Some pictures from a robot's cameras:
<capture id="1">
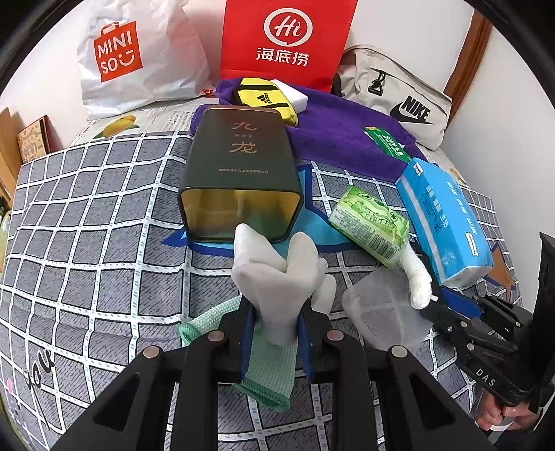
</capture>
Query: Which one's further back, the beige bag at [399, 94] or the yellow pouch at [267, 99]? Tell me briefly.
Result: The beige bag, it's more distant.
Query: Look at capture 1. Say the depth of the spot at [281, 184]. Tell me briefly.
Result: Estimated at 12.7 centimetres.
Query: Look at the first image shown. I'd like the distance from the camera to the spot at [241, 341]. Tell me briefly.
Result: It's about 7.5 centimetres away.
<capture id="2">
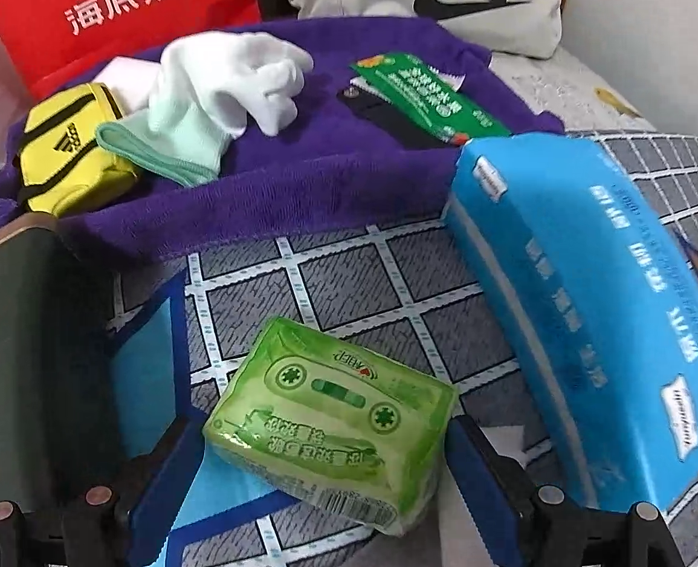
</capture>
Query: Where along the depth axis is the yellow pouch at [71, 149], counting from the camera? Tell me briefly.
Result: Its depth is about 16.0 centimetres.
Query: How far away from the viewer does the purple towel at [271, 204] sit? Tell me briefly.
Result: That's 15.4 centimetres.
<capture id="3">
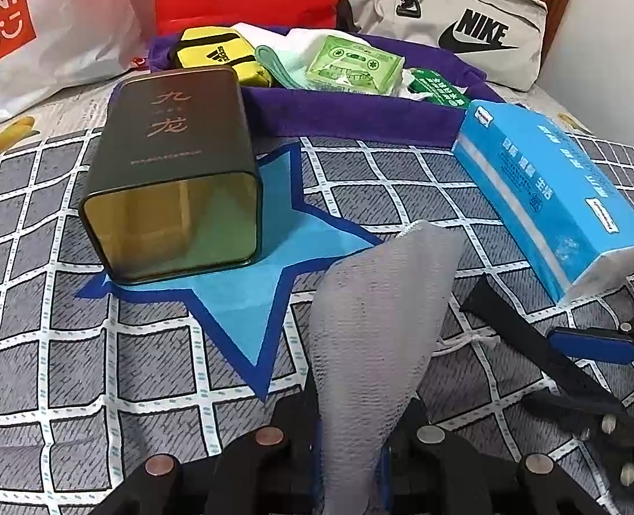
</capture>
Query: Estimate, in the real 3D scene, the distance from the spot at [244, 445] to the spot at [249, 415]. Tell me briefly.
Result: About 6.1 centimetres apart.
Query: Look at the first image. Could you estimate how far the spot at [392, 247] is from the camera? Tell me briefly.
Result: It's about 16.4 centimetres away.
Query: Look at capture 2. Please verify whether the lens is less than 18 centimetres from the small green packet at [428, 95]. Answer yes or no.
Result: No.
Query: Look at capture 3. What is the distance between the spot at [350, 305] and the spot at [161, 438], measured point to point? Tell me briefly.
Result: Best guess: 9.7 centimetres.
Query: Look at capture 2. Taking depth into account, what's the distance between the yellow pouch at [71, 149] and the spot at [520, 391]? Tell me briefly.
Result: About 26.4 centimetres apart.
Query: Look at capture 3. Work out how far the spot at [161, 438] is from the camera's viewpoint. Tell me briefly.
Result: The depth is 11.8 centimetres.
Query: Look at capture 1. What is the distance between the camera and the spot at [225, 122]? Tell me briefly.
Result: Close to 15.5 centimetres.
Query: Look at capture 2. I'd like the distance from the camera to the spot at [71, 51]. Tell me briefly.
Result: Depth: 20.6 centimetres.
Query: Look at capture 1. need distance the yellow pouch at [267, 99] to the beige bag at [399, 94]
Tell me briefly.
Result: Estimated: 31.3 centimetres.
